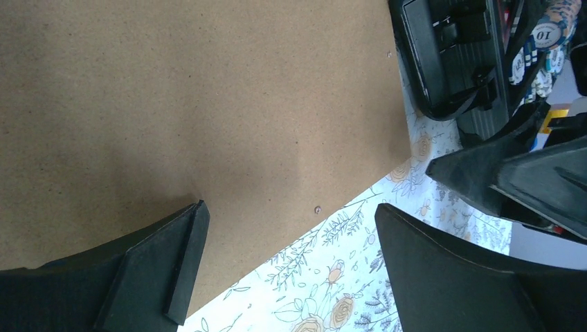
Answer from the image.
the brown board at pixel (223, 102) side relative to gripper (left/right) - Left
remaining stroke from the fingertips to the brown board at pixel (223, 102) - 5 cm
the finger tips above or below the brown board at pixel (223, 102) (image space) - Below
